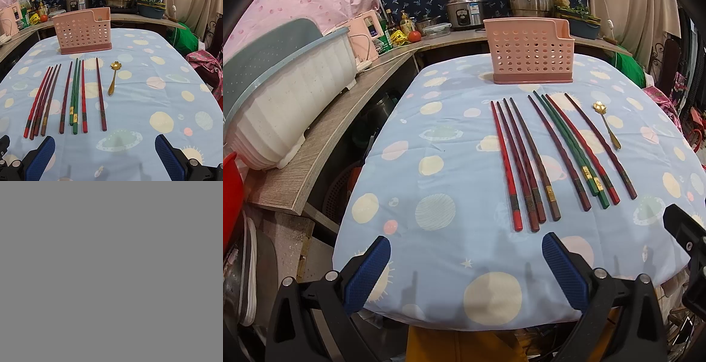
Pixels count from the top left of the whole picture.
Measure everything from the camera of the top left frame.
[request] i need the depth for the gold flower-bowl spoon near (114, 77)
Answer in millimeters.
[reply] 301 mm
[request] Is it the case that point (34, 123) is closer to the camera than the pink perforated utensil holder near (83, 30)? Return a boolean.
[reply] true
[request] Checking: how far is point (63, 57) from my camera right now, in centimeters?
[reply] 39.3 cm
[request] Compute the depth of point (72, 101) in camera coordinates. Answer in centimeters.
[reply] 24.4 cm
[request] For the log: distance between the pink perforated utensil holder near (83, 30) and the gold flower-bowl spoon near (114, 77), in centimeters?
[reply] 19.5 cm
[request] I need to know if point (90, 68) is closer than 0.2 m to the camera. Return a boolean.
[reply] false
